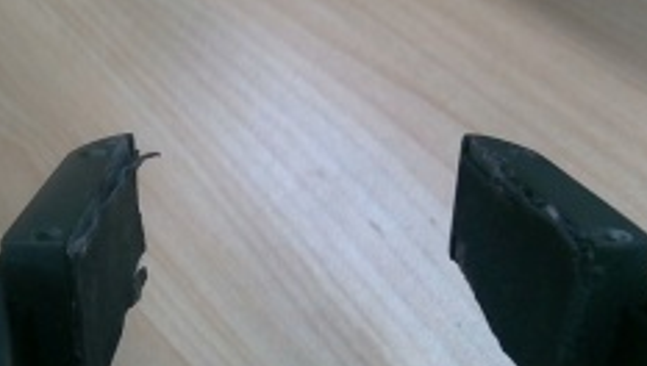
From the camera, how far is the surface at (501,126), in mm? 202 millimeters, roughly.
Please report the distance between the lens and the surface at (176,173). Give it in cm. Depth: 20.1 centimeters.
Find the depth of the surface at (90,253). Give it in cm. 7.1 centimeters or so.
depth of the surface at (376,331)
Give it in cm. Around 17.6 centimeters.
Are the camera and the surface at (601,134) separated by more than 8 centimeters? yes
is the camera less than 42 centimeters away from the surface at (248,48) yes
